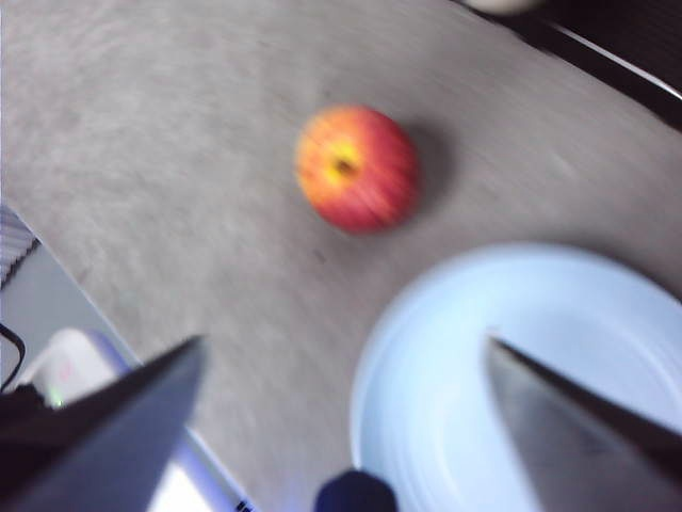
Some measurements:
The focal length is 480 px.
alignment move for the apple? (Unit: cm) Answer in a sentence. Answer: Aligning the claw with the apple in the gripper's own frame takes 0.6cm to the right and 1.9cm up.
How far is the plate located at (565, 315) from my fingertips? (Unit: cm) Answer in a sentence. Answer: The separation between the fingertips and the plate measures 18.4cm.
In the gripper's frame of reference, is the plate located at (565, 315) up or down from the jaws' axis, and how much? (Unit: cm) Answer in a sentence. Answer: The up/down move of the end effector in its own frame that lines it up with the plate located at (565, 315) is 5.8cm down.
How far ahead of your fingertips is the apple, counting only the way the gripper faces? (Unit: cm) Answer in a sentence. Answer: Depth-wise, along the approach, the apple lies in front of the fingers by 16.6cm.
